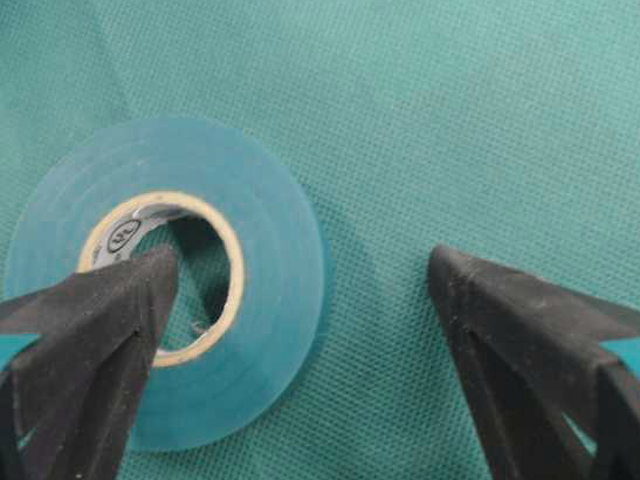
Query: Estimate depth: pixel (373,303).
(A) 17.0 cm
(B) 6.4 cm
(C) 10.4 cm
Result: A
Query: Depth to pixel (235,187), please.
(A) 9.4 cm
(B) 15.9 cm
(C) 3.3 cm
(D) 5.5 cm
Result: B
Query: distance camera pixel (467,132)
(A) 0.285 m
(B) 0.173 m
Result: B
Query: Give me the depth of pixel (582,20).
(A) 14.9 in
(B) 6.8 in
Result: B
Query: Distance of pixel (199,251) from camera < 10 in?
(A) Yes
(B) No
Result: A
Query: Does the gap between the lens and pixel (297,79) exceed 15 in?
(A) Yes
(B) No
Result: B
